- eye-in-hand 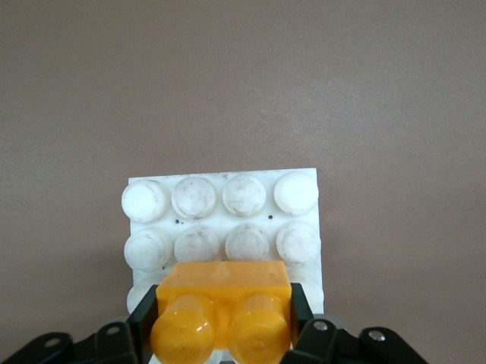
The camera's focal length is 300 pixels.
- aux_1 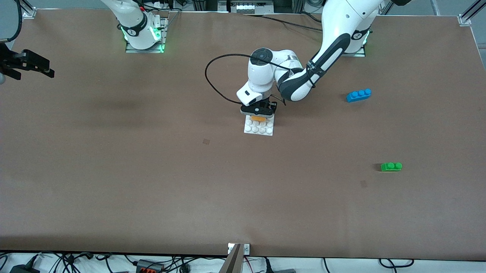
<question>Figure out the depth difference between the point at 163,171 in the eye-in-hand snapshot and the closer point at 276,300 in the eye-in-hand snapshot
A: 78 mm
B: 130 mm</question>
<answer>A: 78 mm</answer>
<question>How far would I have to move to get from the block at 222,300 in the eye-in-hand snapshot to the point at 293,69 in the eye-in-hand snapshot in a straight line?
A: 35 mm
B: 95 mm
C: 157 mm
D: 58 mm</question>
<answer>C: 157 mm</answer>
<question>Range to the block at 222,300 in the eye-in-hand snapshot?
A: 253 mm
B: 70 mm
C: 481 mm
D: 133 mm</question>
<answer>D: 133 mm</answer>
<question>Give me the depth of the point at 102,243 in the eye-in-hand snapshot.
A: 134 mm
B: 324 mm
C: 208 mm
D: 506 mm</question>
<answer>C: 208 mm</answer>
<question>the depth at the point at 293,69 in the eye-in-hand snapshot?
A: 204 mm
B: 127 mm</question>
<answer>A: 204 mm</answer>
